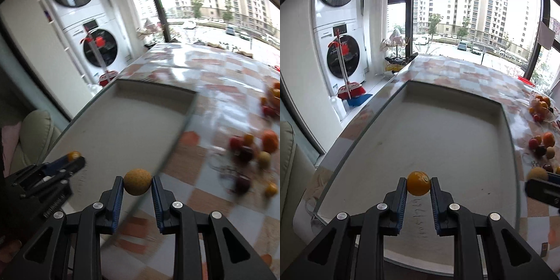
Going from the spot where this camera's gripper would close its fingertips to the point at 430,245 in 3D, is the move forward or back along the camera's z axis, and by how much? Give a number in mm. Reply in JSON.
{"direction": "back", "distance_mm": 21}

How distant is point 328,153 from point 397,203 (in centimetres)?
16.8

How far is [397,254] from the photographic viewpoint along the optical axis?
0.322ft

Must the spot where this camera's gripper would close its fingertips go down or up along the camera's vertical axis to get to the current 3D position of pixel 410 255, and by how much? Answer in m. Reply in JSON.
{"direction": "down", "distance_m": 0.077}

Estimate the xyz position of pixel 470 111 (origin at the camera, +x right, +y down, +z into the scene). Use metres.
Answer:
(0.102, -0.058, 0.256)

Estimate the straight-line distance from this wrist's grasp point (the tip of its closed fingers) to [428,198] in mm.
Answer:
31

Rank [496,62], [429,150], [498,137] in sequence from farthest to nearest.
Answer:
[496,62], [498,137], [429,150]

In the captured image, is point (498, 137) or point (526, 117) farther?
point (526, 117)

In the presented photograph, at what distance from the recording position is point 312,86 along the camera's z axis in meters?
0.557

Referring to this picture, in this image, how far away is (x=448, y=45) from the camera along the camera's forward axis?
7.969 feet

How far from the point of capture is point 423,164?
0.173 meters

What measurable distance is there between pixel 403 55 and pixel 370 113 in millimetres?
1747

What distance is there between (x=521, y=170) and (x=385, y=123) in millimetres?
247

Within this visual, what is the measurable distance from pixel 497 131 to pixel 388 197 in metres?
0.219

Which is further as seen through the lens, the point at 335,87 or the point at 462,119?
the point at 335,87

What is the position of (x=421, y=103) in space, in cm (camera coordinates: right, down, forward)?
(0.3, -7.3, 26.2)

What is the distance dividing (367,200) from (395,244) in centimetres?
6.1

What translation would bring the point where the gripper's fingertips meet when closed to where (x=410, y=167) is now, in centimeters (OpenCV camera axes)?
(-1.1, -0.6, 4.0)

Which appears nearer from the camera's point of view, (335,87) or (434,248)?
(434,248)

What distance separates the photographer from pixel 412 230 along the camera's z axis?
0.118 meters

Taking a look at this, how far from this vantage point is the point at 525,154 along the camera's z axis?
196mm

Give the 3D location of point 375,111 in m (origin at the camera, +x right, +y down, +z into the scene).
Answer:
(-0.086, -0.055, 0.247)

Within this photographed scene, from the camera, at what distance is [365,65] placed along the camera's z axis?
149.1 centimetres

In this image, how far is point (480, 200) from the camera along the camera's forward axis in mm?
141

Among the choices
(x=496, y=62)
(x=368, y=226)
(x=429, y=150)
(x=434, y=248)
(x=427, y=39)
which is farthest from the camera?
(x=427, y=39)

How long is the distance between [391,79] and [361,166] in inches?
10.91

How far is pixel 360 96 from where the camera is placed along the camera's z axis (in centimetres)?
113.5
